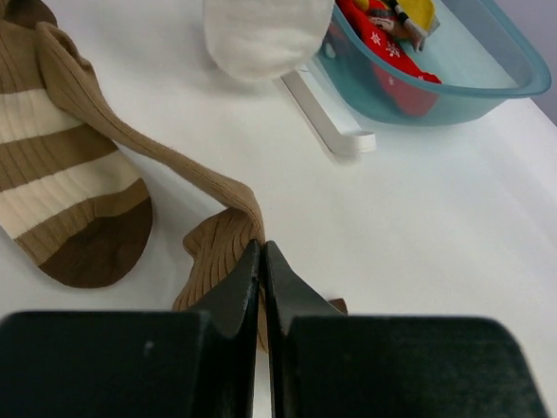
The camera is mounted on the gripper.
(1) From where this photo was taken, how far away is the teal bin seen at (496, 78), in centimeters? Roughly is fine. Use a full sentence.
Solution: The teal bin seen at (496, 78) appears at a camera distance of 42 cm.
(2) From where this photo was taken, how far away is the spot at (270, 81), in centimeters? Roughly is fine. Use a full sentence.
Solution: The spot at (270, 81) appears at a camera distance of 34 cm.
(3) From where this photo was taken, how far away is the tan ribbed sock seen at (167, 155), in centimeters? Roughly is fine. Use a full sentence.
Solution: The tan ribbed sock seen at (167, 155) appears at a camera distance of 17 cm.
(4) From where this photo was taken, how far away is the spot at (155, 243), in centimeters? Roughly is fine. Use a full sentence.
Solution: The spot at (155, 243) appears at a camera distance of 22 cm.
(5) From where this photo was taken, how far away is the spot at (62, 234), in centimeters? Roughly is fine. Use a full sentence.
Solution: The spot at (62, 234) appears at a camera distance of 18 cm.
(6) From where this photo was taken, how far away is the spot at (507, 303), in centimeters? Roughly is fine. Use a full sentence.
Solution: The spot at (507, 303) appears at a camera distance of 31 cm.
